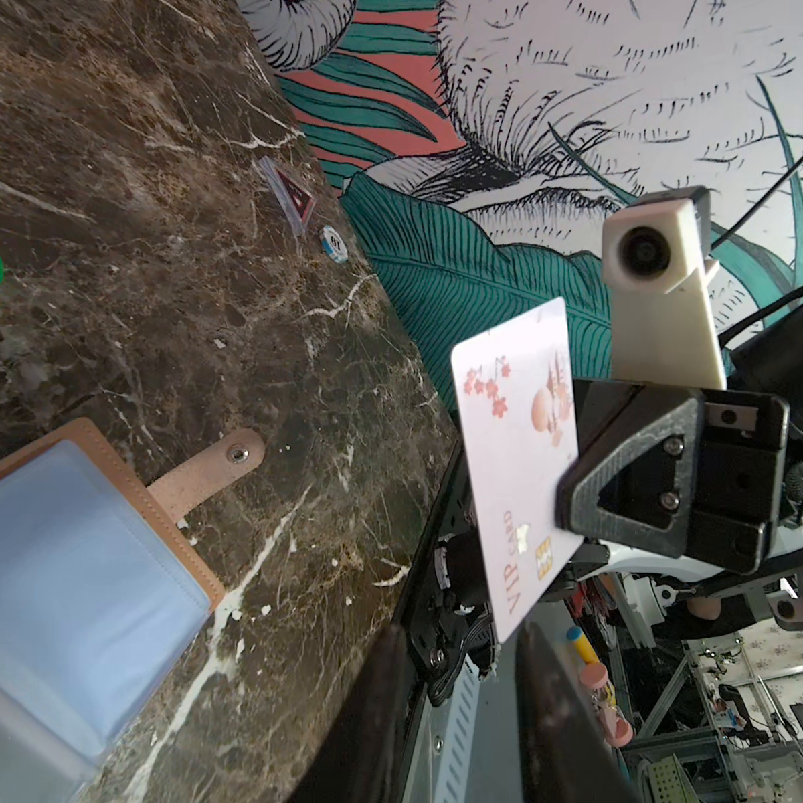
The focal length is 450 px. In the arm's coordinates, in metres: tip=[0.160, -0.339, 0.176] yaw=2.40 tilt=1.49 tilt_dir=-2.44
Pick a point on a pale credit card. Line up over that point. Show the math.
Pale credit card: at (511, 366)
Spot straight below the gripper: (14, 790)
Error right in the image ≈ -0.017 m (measured parallel to the ground, though from here the point appears right of the landing spot)
Error up in the image ≈ 0.057 m
Image right, in the arm's axes = (cos(yaw), sin(yaw)) = (cos(2.40), sin(2.40)) = (-0.737, 0.675)
Image up, in the arm's axes = (-sin(yaw), cos(yaw)) = (-0.675, -0.737)
Move = error right · image right + error up · image up = -0.017 · (-0.737, 0.675) + 0.057 · (-0.675, -0.737) = (-0.026, -0.053) m
New position = tip + move = (0.160, -0.339) + (-0.026, -0.053) = (0.134, -0.392) m
Length of the move = √((-0.026)² + (-0.053)²) = 0.059 m
Lined up to begin with (within 0.02 m)? 0.059 ≥ 0.02, so no
